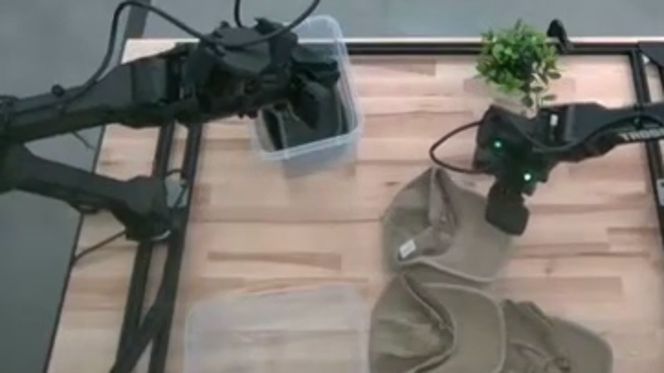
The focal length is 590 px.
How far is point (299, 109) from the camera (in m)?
0.73
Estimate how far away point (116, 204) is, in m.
0.87
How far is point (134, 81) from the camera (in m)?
0.64
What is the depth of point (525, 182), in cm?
90.4
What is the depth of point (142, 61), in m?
0.65
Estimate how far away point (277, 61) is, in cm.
71.8
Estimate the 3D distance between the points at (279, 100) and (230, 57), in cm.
13.0
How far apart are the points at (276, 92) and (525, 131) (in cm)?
34.9
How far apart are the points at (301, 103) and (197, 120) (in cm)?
12.4
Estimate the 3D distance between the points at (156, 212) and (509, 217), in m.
0.54
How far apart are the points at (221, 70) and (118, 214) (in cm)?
40.3
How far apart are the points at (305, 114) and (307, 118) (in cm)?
0.5
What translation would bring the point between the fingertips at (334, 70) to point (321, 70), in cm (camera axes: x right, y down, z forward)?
-1.8, 0.0, 0.1
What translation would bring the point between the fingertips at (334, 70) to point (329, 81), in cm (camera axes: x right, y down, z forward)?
-0.4, 1.8, -3.0
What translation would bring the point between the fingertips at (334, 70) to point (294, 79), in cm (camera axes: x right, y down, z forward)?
-4.2, 2.0, -8.1
